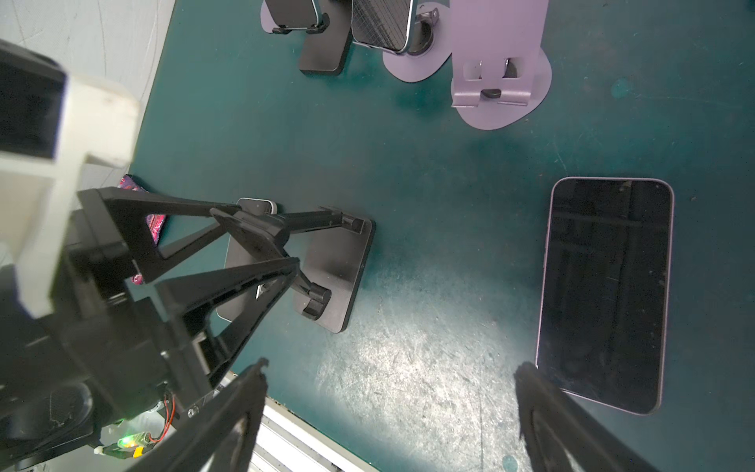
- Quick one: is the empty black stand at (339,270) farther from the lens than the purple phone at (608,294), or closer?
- farther
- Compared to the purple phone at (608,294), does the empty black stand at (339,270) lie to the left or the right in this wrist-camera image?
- left
